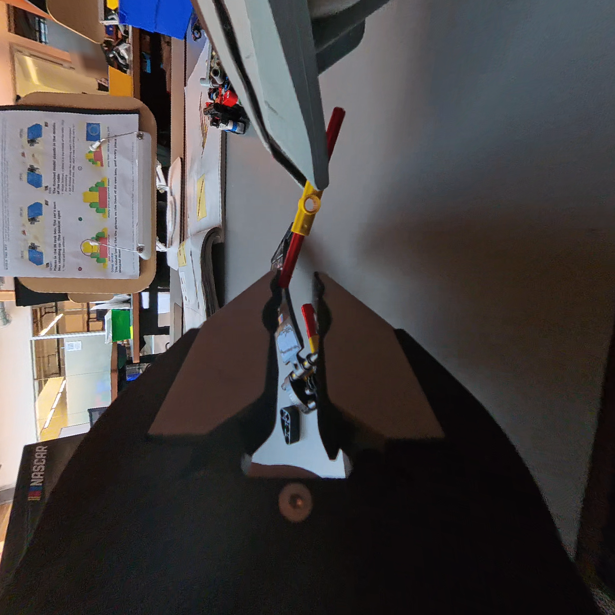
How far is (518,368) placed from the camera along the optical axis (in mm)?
97

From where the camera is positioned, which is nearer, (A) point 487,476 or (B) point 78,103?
(A) point 487,476

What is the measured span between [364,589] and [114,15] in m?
2.413

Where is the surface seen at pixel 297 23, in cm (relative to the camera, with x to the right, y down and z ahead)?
(-0.3, -7.7, 7.6)

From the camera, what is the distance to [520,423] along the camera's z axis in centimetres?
9.7

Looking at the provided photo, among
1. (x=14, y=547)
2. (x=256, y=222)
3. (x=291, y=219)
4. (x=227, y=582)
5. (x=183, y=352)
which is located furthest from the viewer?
(x=14, y=547)

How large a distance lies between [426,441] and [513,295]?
0.062 meters

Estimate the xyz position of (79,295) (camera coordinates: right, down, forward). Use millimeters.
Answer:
(-1149, -60, 1411)

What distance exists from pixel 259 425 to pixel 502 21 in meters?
0.148

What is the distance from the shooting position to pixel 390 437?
0.213ft

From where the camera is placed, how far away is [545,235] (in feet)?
0.294

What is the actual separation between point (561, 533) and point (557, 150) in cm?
11.2

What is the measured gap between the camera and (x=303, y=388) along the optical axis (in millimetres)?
168

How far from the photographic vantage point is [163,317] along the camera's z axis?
11.239 feet

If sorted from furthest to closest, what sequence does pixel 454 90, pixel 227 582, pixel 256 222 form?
1. pixel 256 222
2. pixel 454 90
3. pixel 227 582

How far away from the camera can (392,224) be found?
5.37 inches

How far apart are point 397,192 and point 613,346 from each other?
9.2cm

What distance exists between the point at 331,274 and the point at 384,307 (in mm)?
45

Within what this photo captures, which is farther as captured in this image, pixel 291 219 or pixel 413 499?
pixel 291 219

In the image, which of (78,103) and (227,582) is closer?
(227,582)

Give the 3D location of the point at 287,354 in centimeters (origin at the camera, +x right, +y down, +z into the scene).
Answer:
(-1.2, 2.7, 16.8)

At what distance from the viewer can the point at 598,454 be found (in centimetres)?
8.2

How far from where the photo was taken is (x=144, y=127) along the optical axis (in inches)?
19.12
